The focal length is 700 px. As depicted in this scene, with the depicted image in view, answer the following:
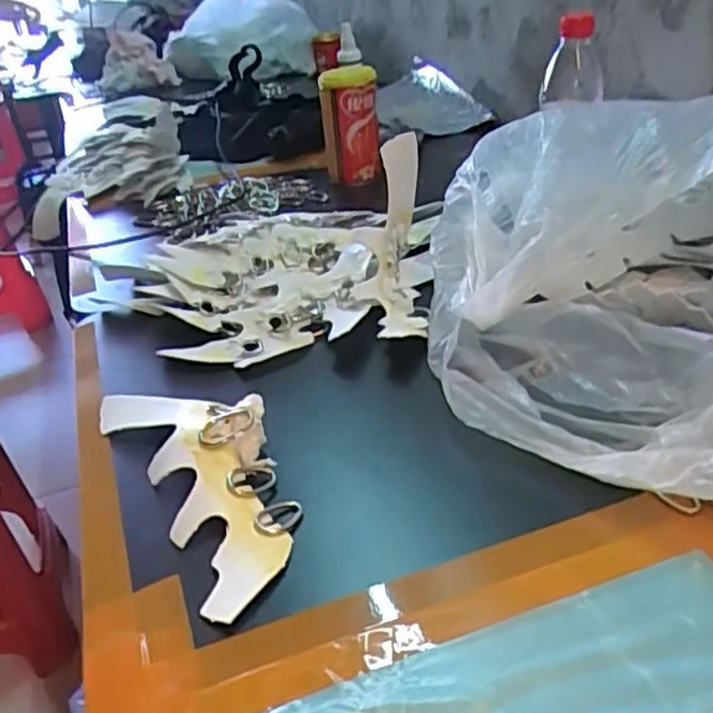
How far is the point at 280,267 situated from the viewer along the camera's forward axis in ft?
2.01

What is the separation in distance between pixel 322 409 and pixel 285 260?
19.3 centimetres

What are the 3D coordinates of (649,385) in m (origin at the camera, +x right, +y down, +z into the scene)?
(0.178, 0.018, 0.427)

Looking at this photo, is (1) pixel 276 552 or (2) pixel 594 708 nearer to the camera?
(2) pixel 594 708

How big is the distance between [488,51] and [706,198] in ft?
2.09

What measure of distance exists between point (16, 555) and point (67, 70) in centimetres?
104.9

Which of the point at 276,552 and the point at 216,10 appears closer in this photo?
the point at 276,552

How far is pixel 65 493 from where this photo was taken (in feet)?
4.89

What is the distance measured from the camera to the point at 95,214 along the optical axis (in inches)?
32.79

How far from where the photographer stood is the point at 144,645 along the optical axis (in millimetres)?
327

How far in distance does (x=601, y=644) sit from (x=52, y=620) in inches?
40.68

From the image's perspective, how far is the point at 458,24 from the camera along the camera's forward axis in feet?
3.55

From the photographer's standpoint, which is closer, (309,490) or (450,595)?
(450,595)

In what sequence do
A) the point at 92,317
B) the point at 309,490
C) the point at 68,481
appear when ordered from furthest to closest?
the point at 68,481, the point at 92,317, the point at 309,490

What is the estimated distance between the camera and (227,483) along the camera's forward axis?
0.40 meters

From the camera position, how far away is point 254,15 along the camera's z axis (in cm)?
132.6

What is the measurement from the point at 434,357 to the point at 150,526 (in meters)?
0.22

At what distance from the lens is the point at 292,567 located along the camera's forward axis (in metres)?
0.36

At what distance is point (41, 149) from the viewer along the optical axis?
2418 mm

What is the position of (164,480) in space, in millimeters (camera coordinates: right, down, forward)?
(-113, 73, 413)

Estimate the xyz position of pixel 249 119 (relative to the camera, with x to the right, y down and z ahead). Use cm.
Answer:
(-14.6, -32.1, 95.5)

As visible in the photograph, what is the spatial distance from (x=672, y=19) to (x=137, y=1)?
130.2 cm

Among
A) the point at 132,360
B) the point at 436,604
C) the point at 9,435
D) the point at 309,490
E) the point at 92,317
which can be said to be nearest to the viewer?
the point at 436,604
